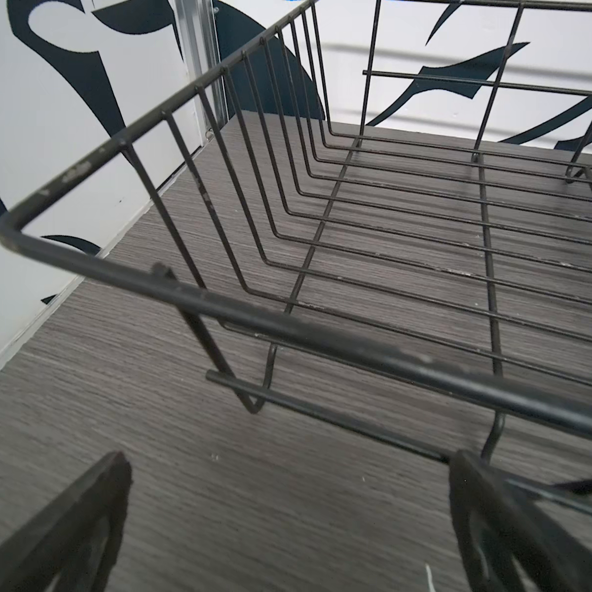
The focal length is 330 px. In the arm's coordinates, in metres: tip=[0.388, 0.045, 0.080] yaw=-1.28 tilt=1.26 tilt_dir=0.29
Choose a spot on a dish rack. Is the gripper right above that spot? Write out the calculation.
Dish rack: at (554, 198)
Spot straight below the gripper: (284, 524)
Gap right in the picture ≈ 0.240 m
Gap up in the picture ≈ 0.223 m
Picture right, in the arm's axes = (cos(yaw), sin(yaw)) = (cos(-1.28), sin(-1.28)) = (0.287, -0.958)
Picture up, in the arm's axes = (-sin(yaw), cos(yaw)) = (0.958, 0.287)
Move = gap right × picture right + gap up × picture up = 0.240 × (0.287, -0.958) + 0.223 × (0.958, 0.287) = (0.283, -0.166) m
Goal = tip + move = (0.388, 0.045) + (0.283, -0.166) = (0.671, -0.121) m
Length of the move = √(0.283² + (-0.166)²) = 0.328 m
Lined up (within 0.02 m)? 0.328 ≥ 0.02, so no
